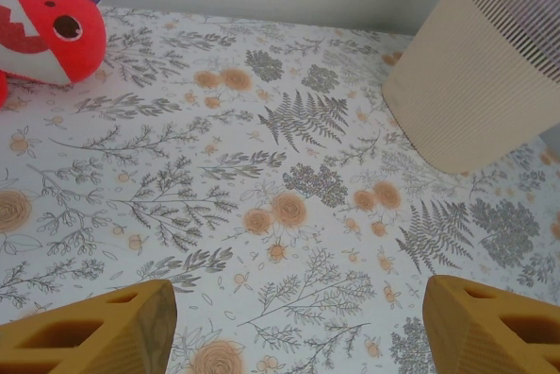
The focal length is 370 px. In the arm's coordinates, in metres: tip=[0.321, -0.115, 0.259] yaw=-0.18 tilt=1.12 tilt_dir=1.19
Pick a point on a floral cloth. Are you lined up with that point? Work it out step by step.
Floral cloth: at (232, 160)
Where the gripper would land if it went straight down: below the image
Error right in the image ~ 0.024 m
Error up in the image ~ 0.224 m
Image right, in the arm's axes = (cos(yaw), sin(yaw)) = (cos(-0.18), sin(-0.18)) = (0.984, -0.179)
Image up, in the arm's axes = (-sin(yaw), cos(yaw)) = (0.179, 0.984)
Move = error right * image right + error up * image up = 0.024 * (0.984, -0.179) + 0.224 * (0.179, 0.984) = (0.064, 0.216) m
Target = tip + move = (0.321, -0.115) + (0.064, 0.216) = (0.385, 0.101) m
Length of the move = sqrt(0.064**2 + 0.216**2) = 0.225 m
Lined up (within 0.02 m)? 0.225 >= 0.02, so no
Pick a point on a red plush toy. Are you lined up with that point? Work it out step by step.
Red plush toy: at (49, 29)
Where the gripper would land if it went straight down: below the image
Error right in the image ~ -0.167 m
Error up in the image ~ 0.260 m
Image right, in the arm's axes = (cos(yaw), sin(yaw)) = (cos(-0.18), sin(-0.18)) = (0.984, -0.179)
Image up, in the arm's axes = (-sin(yaw), cos(yaw)) = (0.179, 0.984)
Move = error right * image right + error up * image up = -0.167 * (0.984, -0.179) + 0.260 * (0.179, 0.984) = (-0.118, 0.286) m
Target = tip + move = (0.321, -0.115) + (-0.118, 0.286) = (0.203, 0.171) m
Length of the move = sqrt((-0.118)**2 + 0.286**2) = 0.309 m
Lined up (within 0.02 m)? 0.309 >= 0.02, so no
